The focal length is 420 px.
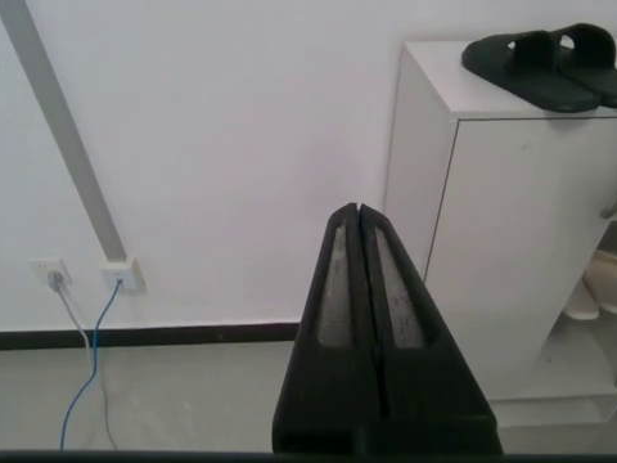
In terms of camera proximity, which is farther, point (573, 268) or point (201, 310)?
point (201, 310)

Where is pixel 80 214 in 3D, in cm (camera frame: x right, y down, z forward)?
(-41.6, -3.2, 77.5)

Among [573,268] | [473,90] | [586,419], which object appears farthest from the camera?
[586,419]

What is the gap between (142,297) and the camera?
92.1 centimetres

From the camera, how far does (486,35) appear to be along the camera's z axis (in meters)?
0.615

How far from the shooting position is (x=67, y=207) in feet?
2.514

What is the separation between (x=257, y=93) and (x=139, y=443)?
0.704m

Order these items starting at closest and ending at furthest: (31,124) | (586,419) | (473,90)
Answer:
(473,90)
(31,124)
(586,419)

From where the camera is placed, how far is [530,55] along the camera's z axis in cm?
45.7

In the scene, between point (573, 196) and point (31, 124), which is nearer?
point (573, 196)

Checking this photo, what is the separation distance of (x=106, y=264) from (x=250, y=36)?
0.520 meters

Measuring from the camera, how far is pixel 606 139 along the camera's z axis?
0.429 m

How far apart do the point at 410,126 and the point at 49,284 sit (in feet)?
2.546

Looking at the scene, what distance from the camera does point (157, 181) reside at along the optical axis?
2.431 feet

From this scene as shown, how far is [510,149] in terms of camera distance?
0.427m

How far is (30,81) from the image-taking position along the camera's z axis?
62.0 centimetres

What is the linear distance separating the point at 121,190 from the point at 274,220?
275mm

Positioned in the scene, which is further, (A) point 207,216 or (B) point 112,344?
(B) point 112,344

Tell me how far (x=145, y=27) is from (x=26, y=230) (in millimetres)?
462

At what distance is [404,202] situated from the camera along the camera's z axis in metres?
0.619

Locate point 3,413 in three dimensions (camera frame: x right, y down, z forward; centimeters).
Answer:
(-65.5, 39.1, 90.8)

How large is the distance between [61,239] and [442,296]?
2.313ft

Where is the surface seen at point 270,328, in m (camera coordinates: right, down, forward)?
(-0.090, 0.227, 0.988)
